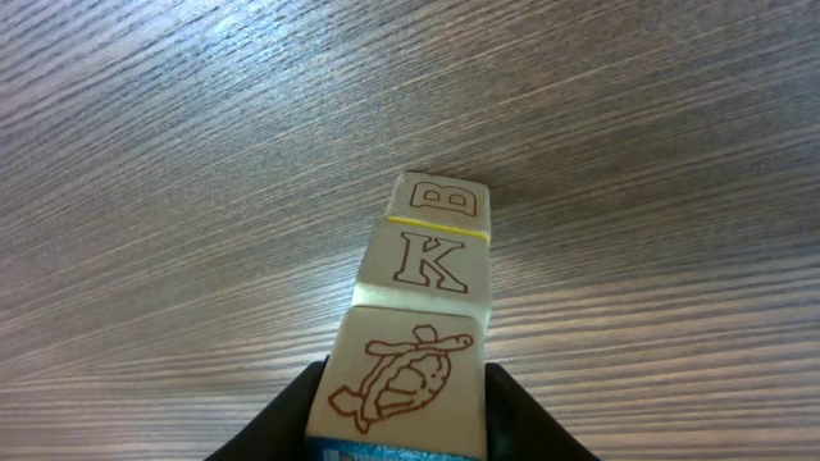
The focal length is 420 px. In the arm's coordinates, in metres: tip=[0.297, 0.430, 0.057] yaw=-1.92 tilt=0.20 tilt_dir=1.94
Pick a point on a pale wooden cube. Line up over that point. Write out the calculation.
Pale wooden cube: pixel (397, 407)
Going straight down, the gripper lands at: (434, 231)
Gap right in the image ≈ 0.001 m
Gap up in the image ≈ 0.014 m (measured parallel to the ground, though from here the point appears below the landing spot)
Image right, in the arm's axes = (cos(yaw), sin(yaw)) = (cos(-1.92), sin(-1.92)) = (-0.342, -0.940)
Image up, in the arm's axes = (-sin(yaw), cos(yaw)) = (0.940, -0.342)
Move = gap right * image right + gap up * image up = 0.001 * (-0.342, -0.940) + 0.014 * (0.940, -0.342) = (0.013, -0.006) m
New position = tip + move = (0.297, 0.430) + (0.013, -0.006) = (0.310, 0.424) m
Length of the move = sqrt(0.013^2 + (-0.006)^2) = 0.014 m
Lined up before moving (within 0.02 m)? 0.014 < 0.02, so yes
